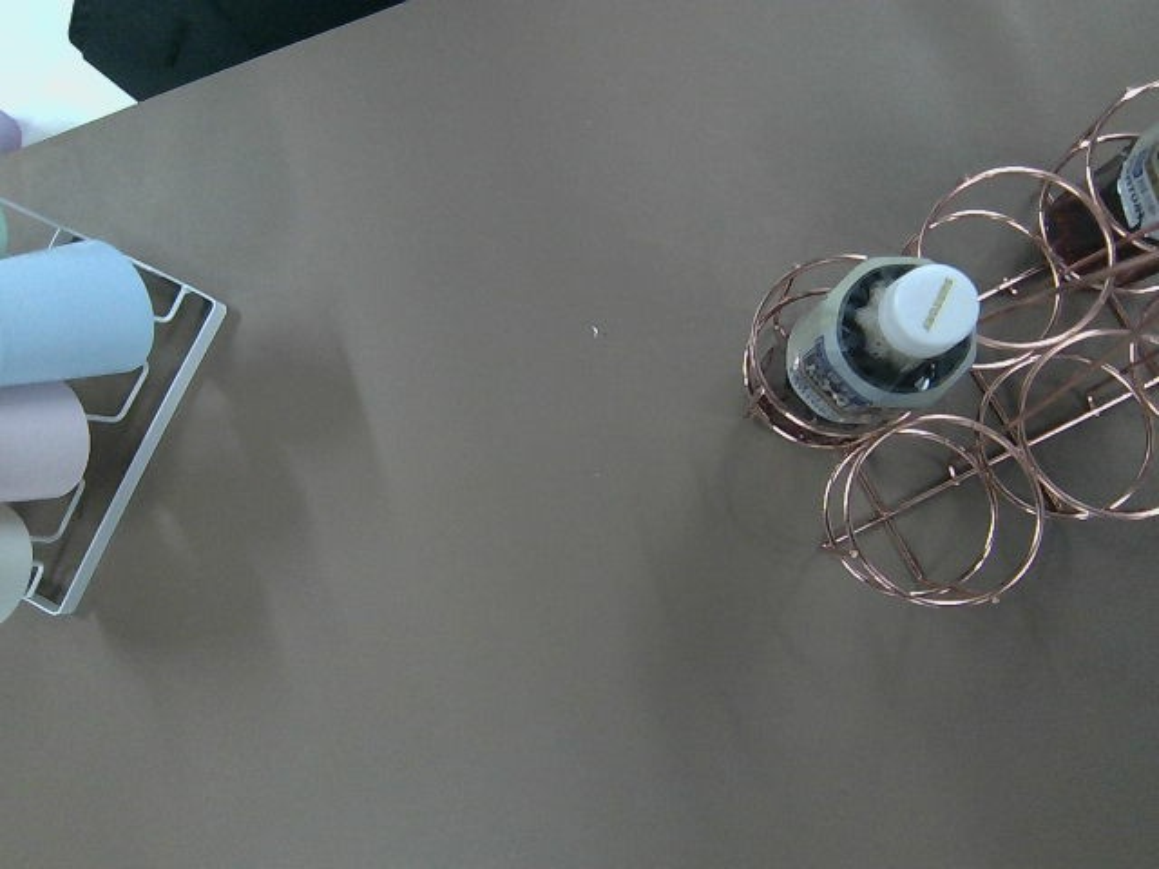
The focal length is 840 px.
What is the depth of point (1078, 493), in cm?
47.9
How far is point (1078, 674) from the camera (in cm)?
46.7
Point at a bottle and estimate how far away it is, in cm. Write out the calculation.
Position in the image: (882, 344)
Opposite edges: (834, 288), (942, 396)
Size in the image = √((942 - 834)² + (396 - 288)²) = 153 px
Actual size ≈ 5.9 cm
Depth = focal length × actual size / size in the image = 840 × 5.9 / 153 = 32.4 cm
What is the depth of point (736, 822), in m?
0.48
